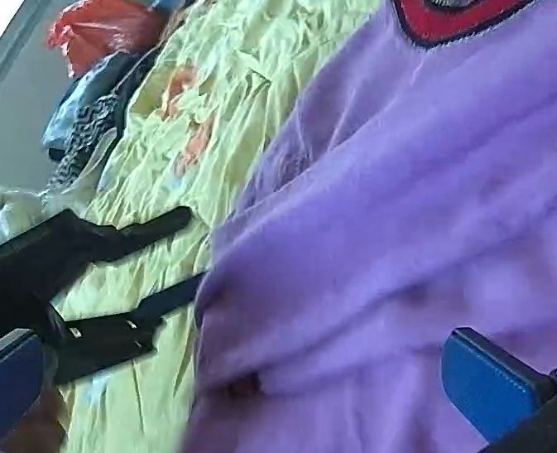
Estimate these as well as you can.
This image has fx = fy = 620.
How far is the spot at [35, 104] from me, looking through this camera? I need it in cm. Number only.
234.0
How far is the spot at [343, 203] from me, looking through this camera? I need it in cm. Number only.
29.2
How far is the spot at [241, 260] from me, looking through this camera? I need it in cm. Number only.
33.5
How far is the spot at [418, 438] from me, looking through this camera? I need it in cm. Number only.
18.9
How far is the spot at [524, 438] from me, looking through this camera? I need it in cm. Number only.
7.4
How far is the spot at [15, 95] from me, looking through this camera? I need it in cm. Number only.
230.4
